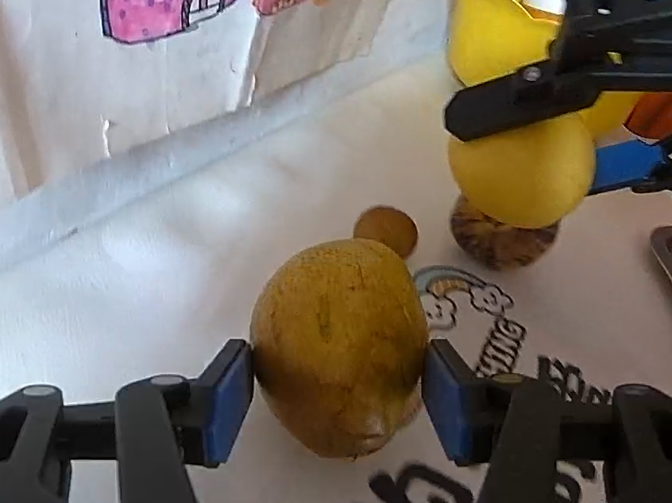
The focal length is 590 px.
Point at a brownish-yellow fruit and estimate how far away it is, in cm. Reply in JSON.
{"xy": [339, 343], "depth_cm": 12.7}
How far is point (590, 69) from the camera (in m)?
0.150
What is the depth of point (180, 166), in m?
0.260
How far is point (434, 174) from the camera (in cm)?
34.6
